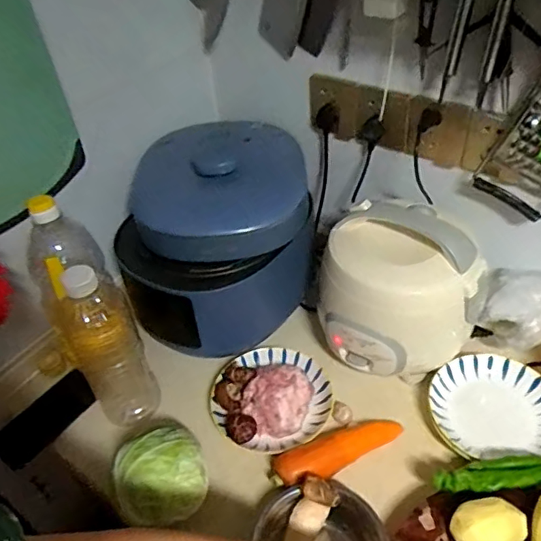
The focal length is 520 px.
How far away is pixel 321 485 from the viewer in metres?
0.613

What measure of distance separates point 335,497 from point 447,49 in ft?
1.844

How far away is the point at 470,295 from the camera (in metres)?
0.675

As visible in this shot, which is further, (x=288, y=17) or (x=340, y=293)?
(x=288, y=17)

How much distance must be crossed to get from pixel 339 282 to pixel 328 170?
0.829ft

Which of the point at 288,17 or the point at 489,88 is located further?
the point at 288,17

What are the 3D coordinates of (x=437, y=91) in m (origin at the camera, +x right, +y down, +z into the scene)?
(0.223, -0.239, 0.699)

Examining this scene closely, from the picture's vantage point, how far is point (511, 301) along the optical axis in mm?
750

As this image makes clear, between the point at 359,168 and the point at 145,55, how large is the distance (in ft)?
1.280

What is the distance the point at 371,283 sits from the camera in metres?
0.693

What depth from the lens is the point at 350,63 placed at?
768mm

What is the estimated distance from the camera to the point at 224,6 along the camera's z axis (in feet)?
2.693

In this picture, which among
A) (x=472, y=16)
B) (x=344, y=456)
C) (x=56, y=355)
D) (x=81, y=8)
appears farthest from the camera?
(x=56, y=355)

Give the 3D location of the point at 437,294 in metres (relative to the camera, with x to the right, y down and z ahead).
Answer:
(0.214, 0.031, 0.669)

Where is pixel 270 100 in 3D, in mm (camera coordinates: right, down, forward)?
(1, -327, 1003)

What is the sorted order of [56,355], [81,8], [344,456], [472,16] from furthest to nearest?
1. [56,355]
2. [81,8]
3. [344,456]
4. [472,16]

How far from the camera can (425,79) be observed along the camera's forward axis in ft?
2.313

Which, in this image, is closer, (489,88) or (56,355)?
(489,88)

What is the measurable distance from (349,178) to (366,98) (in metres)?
0.143

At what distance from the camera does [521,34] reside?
0.610m

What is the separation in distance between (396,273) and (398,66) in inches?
11.20

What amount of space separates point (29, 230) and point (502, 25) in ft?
2.182

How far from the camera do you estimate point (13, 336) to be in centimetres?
81.1
